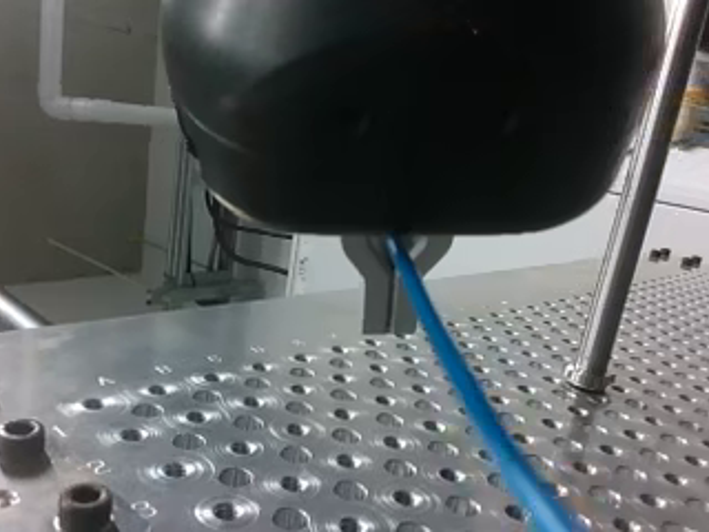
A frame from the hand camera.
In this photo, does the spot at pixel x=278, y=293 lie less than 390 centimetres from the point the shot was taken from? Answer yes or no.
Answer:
Yes
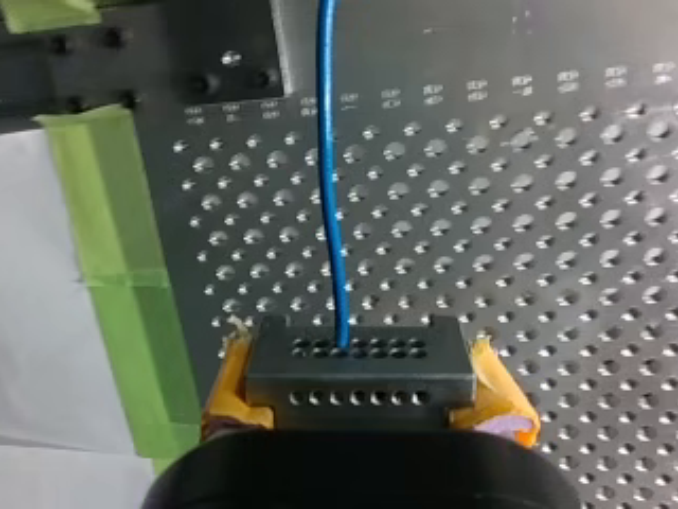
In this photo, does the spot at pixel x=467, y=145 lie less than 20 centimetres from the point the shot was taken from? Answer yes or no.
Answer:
No
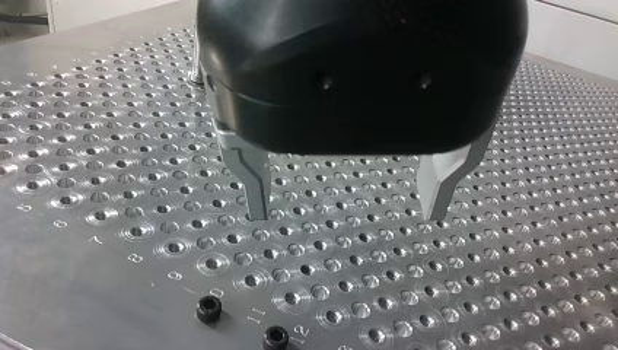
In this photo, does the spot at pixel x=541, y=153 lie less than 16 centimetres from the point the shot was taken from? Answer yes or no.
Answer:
No
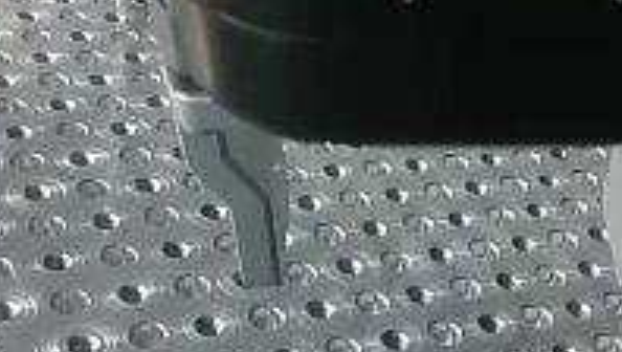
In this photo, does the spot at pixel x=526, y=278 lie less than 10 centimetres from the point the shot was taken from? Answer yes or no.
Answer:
No
